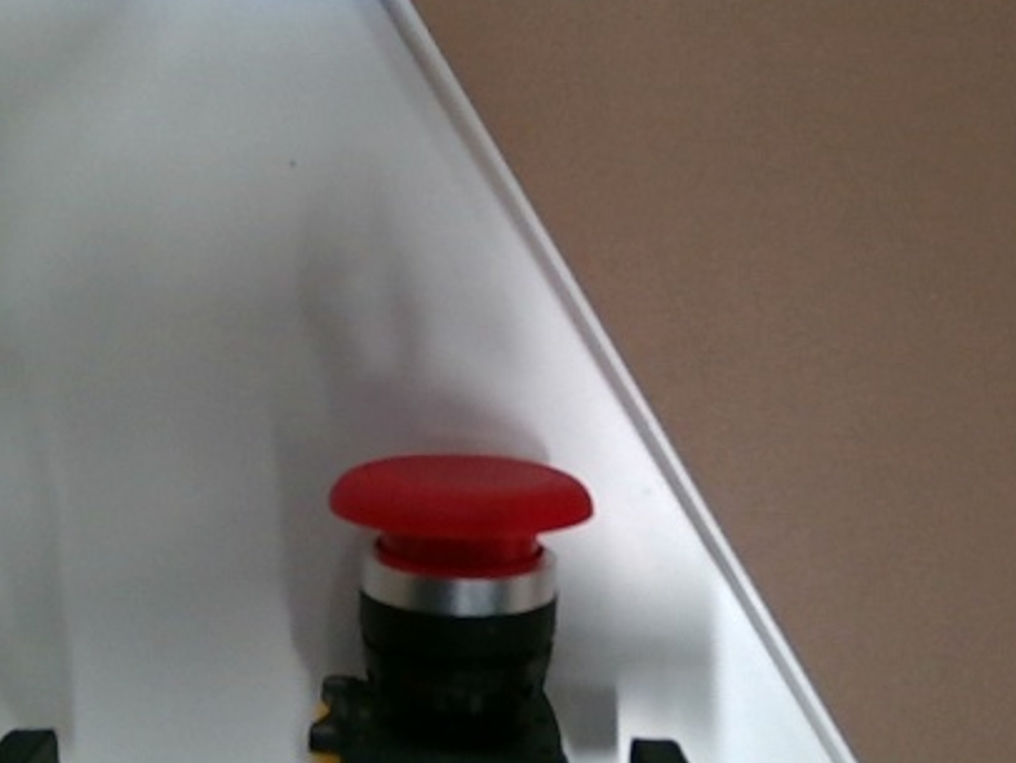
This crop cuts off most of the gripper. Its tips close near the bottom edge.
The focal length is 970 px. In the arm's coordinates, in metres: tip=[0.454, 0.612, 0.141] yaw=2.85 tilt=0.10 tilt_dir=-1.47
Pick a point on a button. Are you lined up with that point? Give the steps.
Button: pixel (446, 734)
Going straight down, the gripper lands at: (352, 761)
Gap right in the picture ≈ 0.016 m
Gap up in the picture ≈ 0.014 m
Picture right, in the arm's axes = (cos(yaw), sin(yaw)) = (cos(2.85), sin(2.85)) = (-0.958, 0.287)
Picture up, in the arm's axes = (-sin(yaw), cos(yaw)) = (-0.287, -0.958)
Move = gap right × picture right + gap up × picture up = 0.016 × (-0.958, 0.287) + 0.014 × (-0.287, -0.958) = (-0.019, -0.009) m
Target = tip + move = (0.454, 0.612) + (-0.019, -0.009) = (0.435, 0.603) m
Length of the move = √((-0.019)² + (-0.009)²) = 0.021 m
Lined up (within 0.02 m)? 0.021 ≥ 0.02, so no
